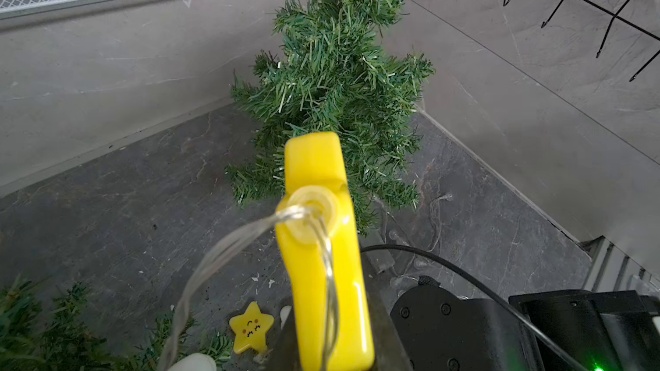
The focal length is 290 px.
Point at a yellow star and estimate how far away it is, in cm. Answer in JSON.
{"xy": [250, 324], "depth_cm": 40.4}
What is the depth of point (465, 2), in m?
0.61
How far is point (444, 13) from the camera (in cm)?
65.5
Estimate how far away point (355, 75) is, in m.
0.33
